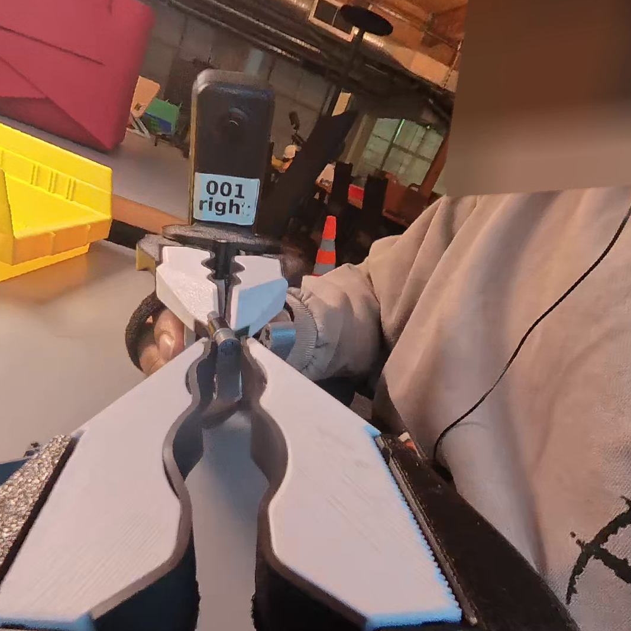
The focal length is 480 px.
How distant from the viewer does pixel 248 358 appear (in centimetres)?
12.5

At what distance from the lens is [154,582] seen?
0.195ft

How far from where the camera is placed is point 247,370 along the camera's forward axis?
0.407 ft

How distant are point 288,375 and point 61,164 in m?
0.56

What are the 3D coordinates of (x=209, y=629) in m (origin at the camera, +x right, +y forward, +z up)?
(-0.047, 0.185, -0.139)

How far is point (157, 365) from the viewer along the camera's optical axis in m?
0.28

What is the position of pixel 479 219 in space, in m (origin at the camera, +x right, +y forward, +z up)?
(0.107, 0.368, 0.060)

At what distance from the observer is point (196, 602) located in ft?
0.58

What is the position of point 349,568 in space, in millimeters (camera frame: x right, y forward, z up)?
(5, 67, -38)

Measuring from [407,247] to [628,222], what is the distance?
0.664ft

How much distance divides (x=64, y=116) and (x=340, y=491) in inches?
41.81

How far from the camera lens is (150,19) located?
967 mm

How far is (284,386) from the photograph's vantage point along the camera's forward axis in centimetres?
11.1

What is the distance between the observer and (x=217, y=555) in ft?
0.74

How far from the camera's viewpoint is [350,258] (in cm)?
392.6
